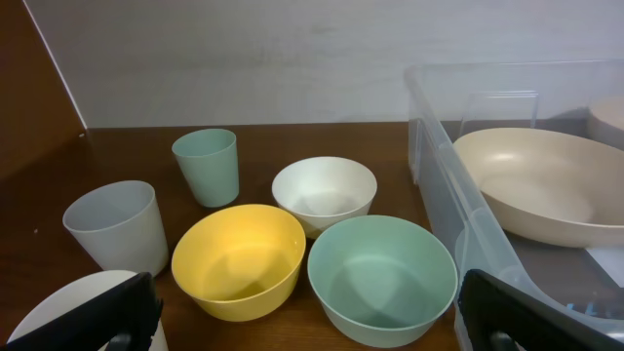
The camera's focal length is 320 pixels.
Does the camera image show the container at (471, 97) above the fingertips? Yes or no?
Yes.
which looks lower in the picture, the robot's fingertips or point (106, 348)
Point (106, 348) is lower in the picture.
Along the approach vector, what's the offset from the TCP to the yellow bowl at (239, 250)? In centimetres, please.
17.9 centimetres in the pointing direction.
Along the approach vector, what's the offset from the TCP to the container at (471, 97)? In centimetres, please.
36.6 centimetres in the pointing direction.
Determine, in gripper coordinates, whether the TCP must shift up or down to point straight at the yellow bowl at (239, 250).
Go down.
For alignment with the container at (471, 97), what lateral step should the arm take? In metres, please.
Maybe 0.217 metres to the right.
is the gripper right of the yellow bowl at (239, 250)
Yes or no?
Yes.
